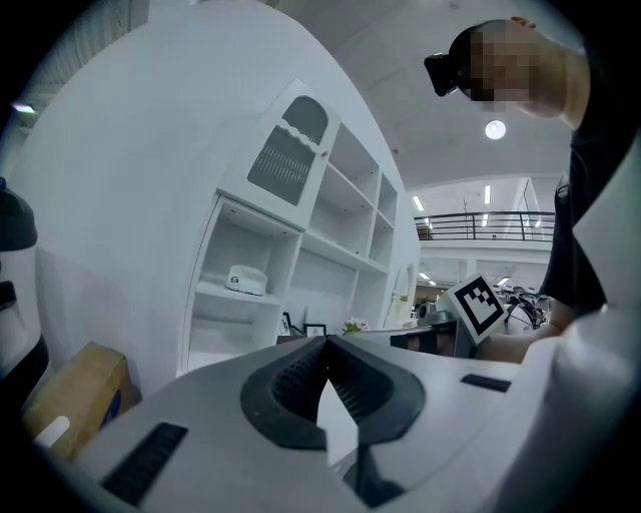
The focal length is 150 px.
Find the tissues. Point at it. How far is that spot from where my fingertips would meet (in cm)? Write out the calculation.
Where the fingertips would meet: pixel (332, 327), depth ≈ 11.0 cm
Tissues: pixel (245, 281), depth ≈ 43.1 cm
Ahead = object depth - fingertip depth = 43.1 - 11.0 = 32.1 cm
Right of the fingertips ≈ -24.3 cm
Down from the fingertips ≈ 1.9 cm
Total distance = √(ahead² + right² + down²) = √(32.1² + (-24.3)² + 1.9²) = 40.3 cm
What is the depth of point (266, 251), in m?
0.67
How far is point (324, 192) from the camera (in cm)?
79.4
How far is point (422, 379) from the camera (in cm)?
4.8
